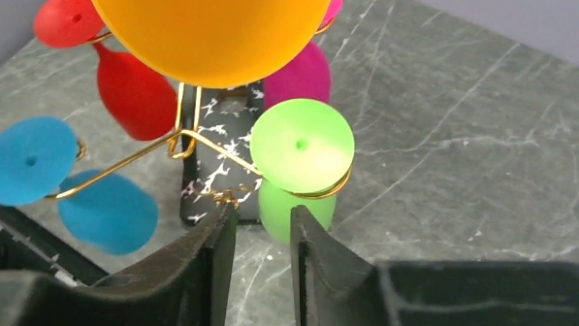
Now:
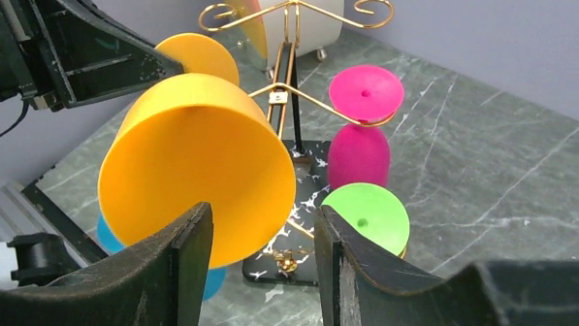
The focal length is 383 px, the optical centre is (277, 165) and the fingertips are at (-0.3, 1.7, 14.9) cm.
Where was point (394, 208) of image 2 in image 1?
[337, 126]
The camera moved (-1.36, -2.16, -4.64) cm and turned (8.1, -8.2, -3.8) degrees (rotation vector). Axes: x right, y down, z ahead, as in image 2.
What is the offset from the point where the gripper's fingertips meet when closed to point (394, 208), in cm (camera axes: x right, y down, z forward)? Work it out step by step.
In image 1: (337, 126)
Lens distortion: small
With the camera's turn undone = (337, 126) rotated by (-8.1, 8.2, 3.8) degrees = (395, 186)
Shift in y = 186 - 208 = -22 px
Pixels from centre = 186 - 165 = 21 px
Depth = (focal length · move down - pixels from centre · move ahead) / shift = (383 · (-2.16) - 21 · (-4.64)) / (-22) = (-827.28 - (-97.44)) / (-22) = -729.84 / (-22) = 33.2 cm
Right of the camera = (x - centre x) · depth / focal length = (394 - 277) · 33.2 / 383 = 10.1 cm
Down from the camera = (y - centre y) · depth / focal length = (208 - 165) · 33.2 / 383 = 3.7 cm
From the fingertips = (right, down, depth) - fingertips = (10.1, 3.7, 33.2) - (-0.3, 1.7, 14.9) = (10.4, 2.0, 18.3) cm
Would closing now pinch that exact spot? no
